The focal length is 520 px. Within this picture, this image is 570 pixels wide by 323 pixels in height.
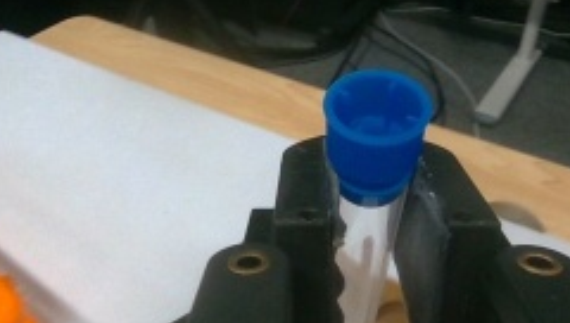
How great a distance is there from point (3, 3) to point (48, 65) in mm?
893

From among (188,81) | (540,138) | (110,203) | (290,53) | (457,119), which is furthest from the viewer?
(290,53)

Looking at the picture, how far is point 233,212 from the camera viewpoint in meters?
0.353

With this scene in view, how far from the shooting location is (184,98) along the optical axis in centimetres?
46.1

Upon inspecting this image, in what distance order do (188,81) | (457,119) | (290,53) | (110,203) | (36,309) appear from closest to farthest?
(36,309), (110,203), (188,81), (457,119), (290,53)

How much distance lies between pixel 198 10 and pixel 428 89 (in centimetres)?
74.5

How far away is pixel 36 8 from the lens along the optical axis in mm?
1333

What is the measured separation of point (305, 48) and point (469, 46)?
56.2 cm

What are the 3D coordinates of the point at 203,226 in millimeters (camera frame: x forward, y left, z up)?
(345, 53, -43)

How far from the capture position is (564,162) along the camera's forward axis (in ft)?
4.154

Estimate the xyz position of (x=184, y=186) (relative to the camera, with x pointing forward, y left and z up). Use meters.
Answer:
(0.376, 0.072, -0.018)

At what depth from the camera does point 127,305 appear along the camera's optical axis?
30.4 cm

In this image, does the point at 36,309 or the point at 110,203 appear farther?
the point at 110,203

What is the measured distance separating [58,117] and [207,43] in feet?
4.161

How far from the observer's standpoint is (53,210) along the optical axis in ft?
1.199

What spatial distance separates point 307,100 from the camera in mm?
482

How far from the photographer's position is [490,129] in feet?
4.537

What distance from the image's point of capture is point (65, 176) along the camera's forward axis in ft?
1.286

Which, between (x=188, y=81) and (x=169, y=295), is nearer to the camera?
(x=169, y=295)

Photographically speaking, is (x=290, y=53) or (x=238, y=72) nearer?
(x=238, y=72)

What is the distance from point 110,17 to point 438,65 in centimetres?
102.6

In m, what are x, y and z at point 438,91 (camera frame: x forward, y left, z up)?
(1.545, -0.467, 0.213)

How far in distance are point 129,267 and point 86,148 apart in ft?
0.438
